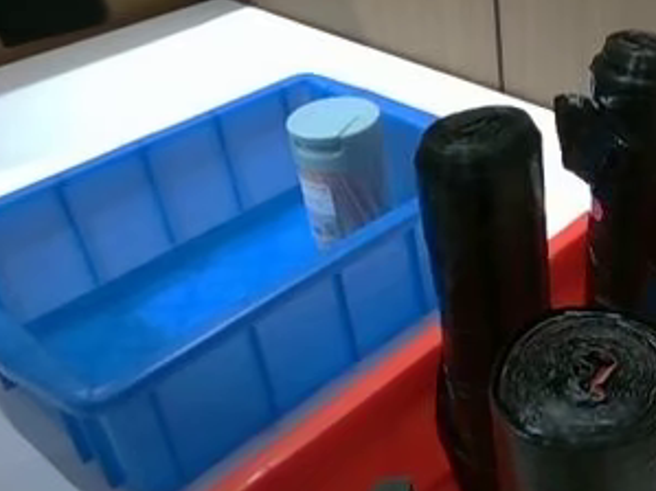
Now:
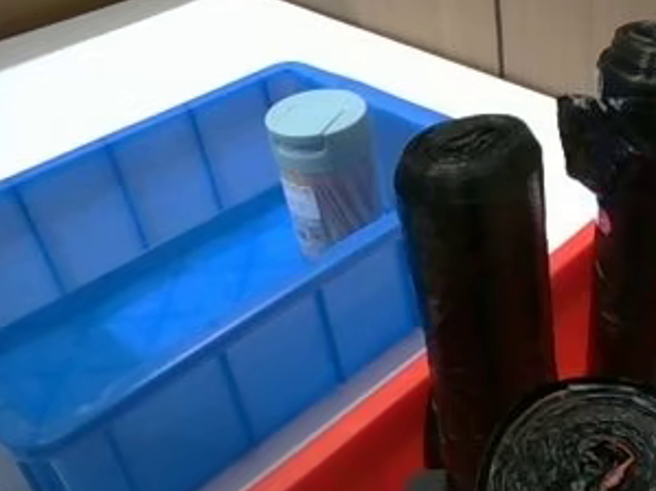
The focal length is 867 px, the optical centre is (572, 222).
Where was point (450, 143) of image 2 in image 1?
[463, 129]
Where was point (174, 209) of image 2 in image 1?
[199, 208]
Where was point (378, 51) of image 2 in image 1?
[385, 67]
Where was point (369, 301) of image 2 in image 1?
[382, 286]
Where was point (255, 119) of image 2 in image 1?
[275, 125]
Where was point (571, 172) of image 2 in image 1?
[566, 165]
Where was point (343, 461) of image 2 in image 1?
[364, 415]
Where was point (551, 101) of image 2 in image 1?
[548, 110]
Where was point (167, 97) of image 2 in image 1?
[187, 109]
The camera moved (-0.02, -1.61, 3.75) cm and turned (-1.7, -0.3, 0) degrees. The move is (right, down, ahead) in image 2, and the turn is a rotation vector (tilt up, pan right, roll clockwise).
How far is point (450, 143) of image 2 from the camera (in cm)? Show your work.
In image 1: (463, 129)
Lens distortion: small
Without the rotation = (463, 129) rotated by (1.7, 0.3, 0) degrees = (467, 103)
Disparity in y = 103 − 143 = -40 px
Pixels from centre = 103 − 222 = -119 px
Depth = (focal length × move down − pixels from centre × move ahead) / disparity = (867 × (-1.61) − (-119) × 3.75) / (-40) = (-1395.87 − (-446.25)) / (-40) = -949.62 / (-40) = 23.7 cm
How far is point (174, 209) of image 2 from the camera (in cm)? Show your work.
In image 1: (199, 208)
Lens distortion: small
Without the rotation = (199, 208) rotated by (1.7, 0.3, 0) degrees = (204, 182)
Disparity in x = 204 − 174 = 30 px
Pixels from centre = 204 − 572 = -368 px
Depth = (focal length × move right − pixels from centre × move ahead) / disparity = (867 × (-0.02) − (-368) × 3.75) / 30 = (-17.34 − (-1380)) / 30 = 1362.66 / 30 = 45.4 cm
